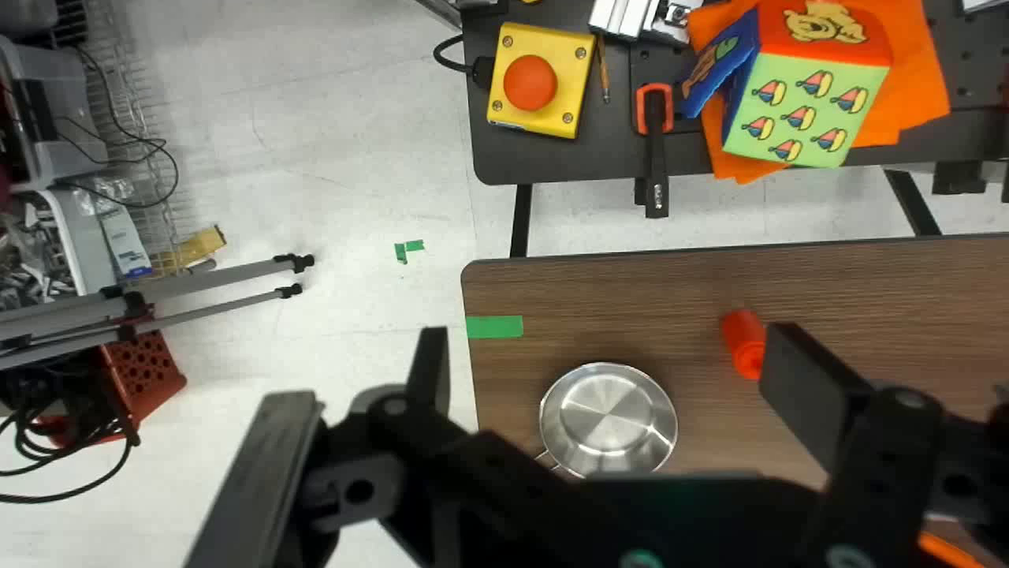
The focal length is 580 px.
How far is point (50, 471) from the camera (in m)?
1.74
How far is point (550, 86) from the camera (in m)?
0.48
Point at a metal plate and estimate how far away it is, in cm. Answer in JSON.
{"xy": [608, 415], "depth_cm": 61.3}
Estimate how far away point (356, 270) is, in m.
1.40
